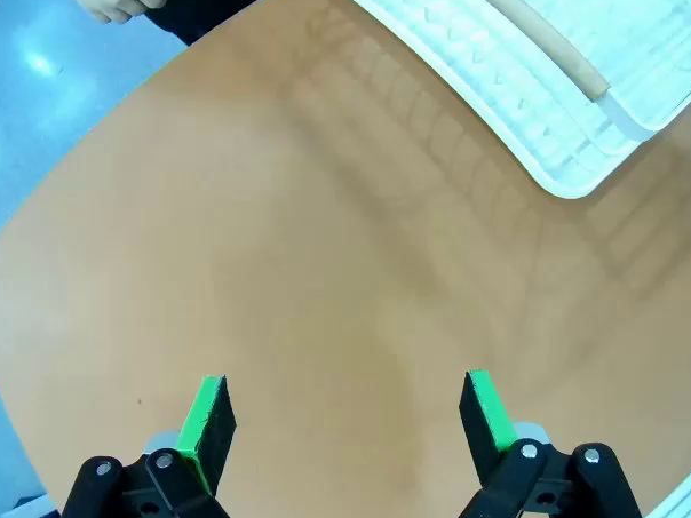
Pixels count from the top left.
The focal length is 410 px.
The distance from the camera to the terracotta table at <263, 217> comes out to 314 millimeters.
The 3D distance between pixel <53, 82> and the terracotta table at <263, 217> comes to 1611 millimeters.
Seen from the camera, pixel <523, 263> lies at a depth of 287 millimeters.
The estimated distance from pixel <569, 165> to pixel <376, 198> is 156 millimeters.
